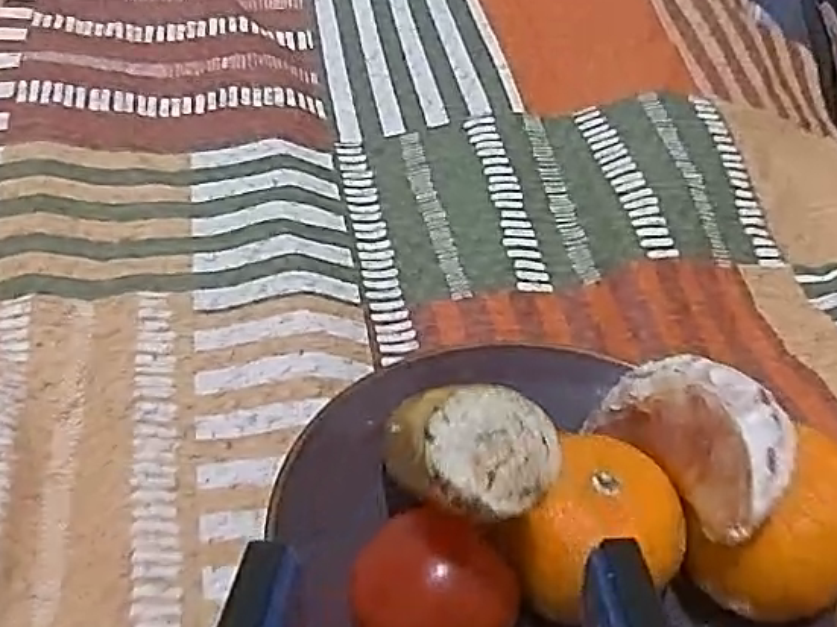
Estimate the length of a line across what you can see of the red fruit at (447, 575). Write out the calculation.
Actual span ~ 4.7 cm
Edge pixels: (349, 578), (514, 573)
Apparent span = sqrt((514 - 349)**2 + (578 - 573)**2) = 165 px
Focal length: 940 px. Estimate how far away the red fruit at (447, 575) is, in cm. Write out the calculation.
Depth = focal length * actual span / apparent span = 940 * 4.7 / 165 = 26.8 cm
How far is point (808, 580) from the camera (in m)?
0.270
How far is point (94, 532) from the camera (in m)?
0.294
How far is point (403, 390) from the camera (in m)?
0.343
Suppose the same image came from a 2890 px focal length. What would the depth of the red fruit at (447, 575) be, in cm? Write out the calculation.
Depth = focal length * actual span / apparent span = 2890 * 4.7 / 165 = 82.3 cm
